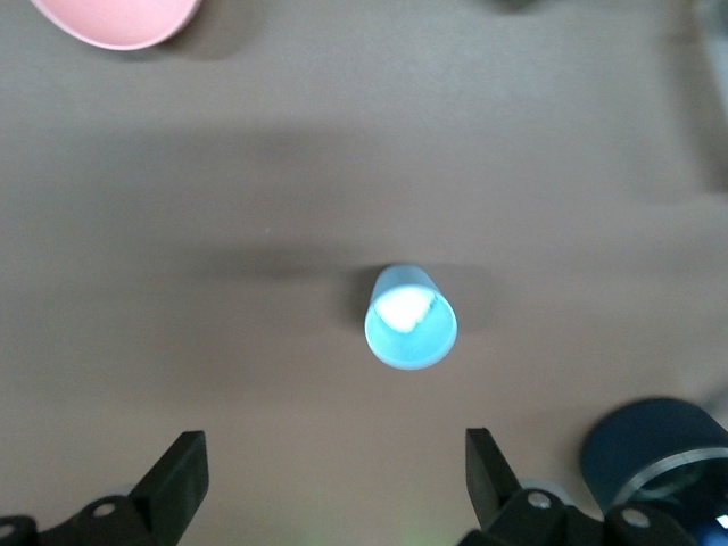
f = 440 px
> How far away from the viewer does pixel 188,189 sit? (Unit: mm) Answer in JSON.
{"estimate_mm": 404}
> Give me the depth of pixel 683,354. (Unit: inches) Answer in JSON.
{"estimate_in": 18}
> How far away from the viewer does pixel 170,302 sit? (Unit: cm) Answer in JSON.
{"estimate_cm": 45}
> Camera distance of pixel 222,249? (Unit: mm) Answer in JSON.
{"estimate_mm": 426}
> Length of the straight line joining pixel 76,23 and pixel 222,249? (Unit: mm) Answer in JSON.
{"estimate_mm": 205}
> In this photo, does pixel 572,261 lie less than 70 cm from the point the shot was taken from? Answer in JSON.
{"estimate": true}
